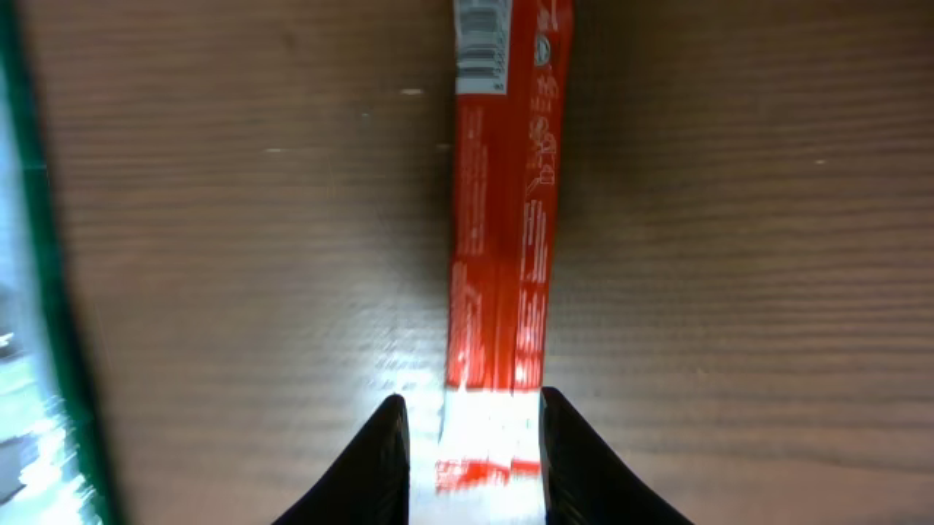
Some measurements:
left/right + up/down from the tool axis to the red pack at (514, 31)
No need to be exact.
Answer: That's 13 mm right and 74 mm up.
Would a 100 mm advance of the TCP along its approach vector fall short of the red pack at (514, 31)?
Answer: No.
